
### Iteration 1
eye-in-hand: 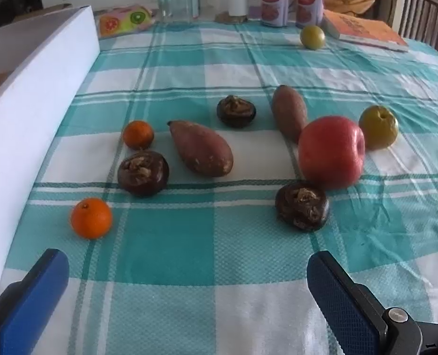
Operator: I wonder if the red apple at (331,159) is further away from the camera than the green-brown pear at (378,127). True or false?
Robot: False
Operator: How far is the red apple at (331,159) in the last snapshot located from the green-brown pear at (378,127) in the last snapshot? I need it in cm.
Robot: The distance is about 10.6 cm.
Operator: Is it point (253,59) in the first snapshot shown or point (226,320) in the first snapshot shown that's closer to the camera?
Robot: Point (226,320) in the first snapshot shown is in front.

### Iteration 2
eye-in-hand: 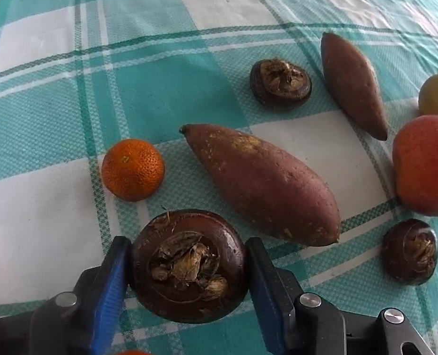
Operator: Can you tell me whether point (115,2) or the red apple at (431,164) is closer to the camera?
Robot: Closer: the red apple at (431,164)
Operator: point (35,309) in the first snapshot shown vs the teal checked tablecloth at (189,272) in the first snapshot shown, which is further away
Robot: It's the teal checked tablecloth at (189,272) in the first snapshot shown.
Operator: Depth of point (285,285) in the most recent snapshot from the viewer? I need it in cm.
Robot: 9.0 cm from the camera.
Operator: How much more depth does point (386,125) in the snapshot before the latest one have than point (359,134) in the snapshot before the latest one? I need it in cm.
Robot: Point (386,125) in the snapshot before the latest one is farther by 4.0 cm.
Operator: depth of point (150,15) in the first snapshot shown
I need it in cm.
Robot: Around 56.6 cm.
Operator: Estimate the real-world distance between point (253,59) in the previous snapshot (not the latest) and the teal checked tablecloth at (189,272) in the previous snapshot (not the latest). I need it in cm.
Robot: My estimate is 38.0 cm.
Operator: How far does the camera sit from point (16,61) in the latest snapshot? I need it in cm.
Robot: The depth is 18.2 cm.
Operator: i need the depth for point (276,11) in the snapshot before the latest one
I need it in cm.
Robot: 57.0 cm or so.
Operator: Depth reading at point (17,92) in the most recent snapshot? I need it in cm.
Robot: Looks like 17.0 cm.
